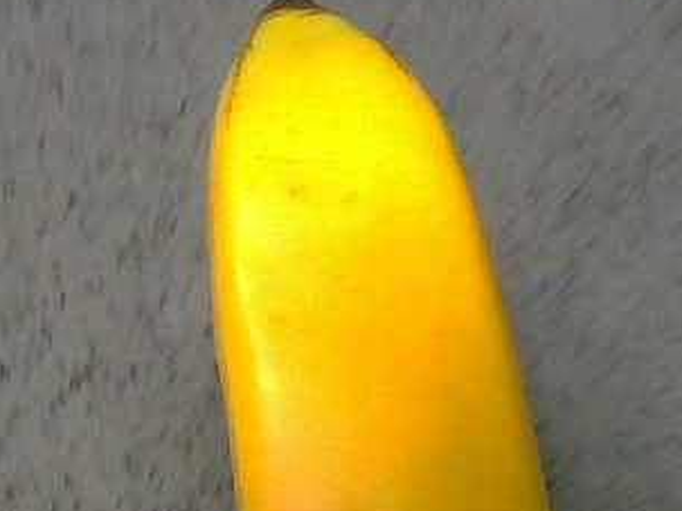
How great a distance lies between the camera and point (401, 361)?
0.086 metres

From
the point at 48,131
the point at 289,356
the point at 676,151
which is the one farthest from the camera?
the point at 676,151

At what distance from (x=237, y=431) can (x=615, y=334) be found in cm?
10.9

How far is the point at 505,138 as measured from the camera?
0.197 meters

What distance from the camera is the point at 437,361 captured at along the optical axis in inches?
3.42

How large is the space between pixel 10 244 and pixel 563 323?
105 millimetres

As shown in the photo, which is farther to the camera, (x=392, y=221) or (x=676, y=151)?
(x=676, y=151)

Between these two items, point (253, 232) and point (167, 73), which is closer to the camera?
point (253, 232)

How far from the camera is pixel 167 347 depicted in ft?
0.511

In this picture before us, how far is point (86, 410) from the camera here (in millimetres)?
147

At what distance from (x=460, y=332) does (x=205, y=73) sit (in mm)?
116

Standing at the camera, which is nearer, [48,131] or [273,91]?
[273,91]

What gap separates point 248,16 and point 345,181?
11.5 centimetres

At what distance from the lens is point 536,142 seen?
0.198 metres

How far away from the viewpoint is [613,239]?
188 mm

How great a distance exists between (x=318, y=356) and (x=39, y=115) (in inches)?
4.44

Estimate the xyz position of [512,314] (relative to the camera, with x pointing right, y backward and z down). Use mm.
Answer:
(33, -174, 11)

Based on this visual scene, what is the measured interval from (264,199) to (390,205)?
0.043 ft

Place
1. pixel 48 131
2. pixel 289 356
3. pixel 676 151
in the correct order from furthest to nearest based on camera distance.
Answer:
pixel 676 151 → pixel 48 131 → pixel 289 356

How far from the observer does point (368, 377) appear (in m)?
0.085

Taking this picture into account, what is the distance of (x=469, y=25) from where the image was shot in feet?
0.694

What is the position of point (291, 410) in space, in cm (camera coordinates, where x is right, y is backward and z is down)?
(-0.5, -8.4, 1.5)

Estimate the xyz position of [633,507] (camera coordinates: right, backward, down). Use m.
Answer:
(0.052, -0.158, 0.045)
